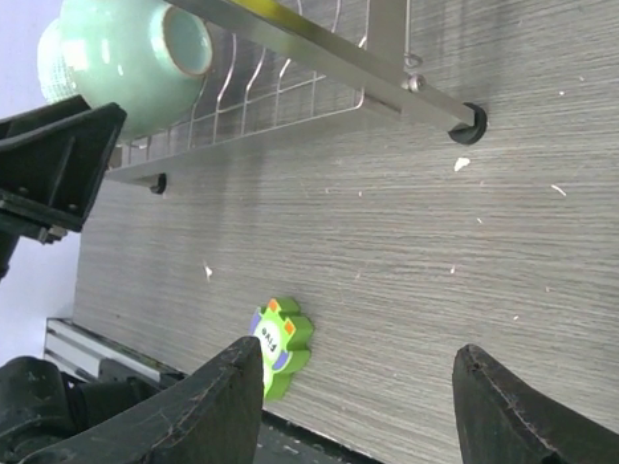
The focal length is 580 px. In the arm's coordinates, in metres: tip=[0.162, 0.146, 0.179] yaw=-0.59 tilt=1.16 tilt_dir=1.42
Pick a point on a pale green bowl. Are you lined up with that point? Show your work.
Pale green bowl: at (134, 44)
Where the gripper would land, going straight down: (611, 346)
Offset right in the picture ~ -0.264 m
Offset up in the picture ~ 0.204 m
Picture right, in the arm's axes = (cos(yaw), sin(yaw)) = (cos(-0.59), sin(-0.59)) = (0.831, -0.556)
Picture up, in the arm's axes = (-sin(yaw), cos(yaw)) = (0.556, 0.831)
Move = offset right * picture right + offset up * picture up = -0.264 * (0.831, -0.556) + 0.204 * (0.556, 0.831) = (-0.106, 0.316) m
Target = tip + move = (0.162, 0.146) + (-0.106, 0.316) = (0.056, 0.462) m
Distance to move = sqrt((-0.106)**2 + 0.316**2) = 0.333 m
Lined up (within 0.02 m)? 0.333 >= 0.02, so no
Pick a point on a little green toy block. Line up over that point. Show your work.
Little green toy block: at (279, 328)
Where the gripper would land, going straight down: (611, 346)
Offset right in the picture ~ -0.230 m
Offset up in the picture ~ 0.013 m
Picture right, in the arm's axes = (cos(yaw), sin(yaw)) = (cos(-0.59), sin(-0.59)) = (0.831, -0.556)
Picture up, in the arm's axes = (-sin(yaw), cos(yaw)) = (0.556, 0.831)
Move = offset right * picture right + offset up * picture up = -0.230 * (0.831, -0.556) + 0.013 * (0.556, 0.831) = (-0.184, 0.139) m
Target = tip + move = (0.162, 0.146) + (-0.184, 0.139) = (-0.022, 0.285) m
Distance to move = sqrt((-0.184)**2 + 0.139**2) = 0.231 m
Lined up to begin with (within 0.02 m)? 0.231 >= 0.02, so no
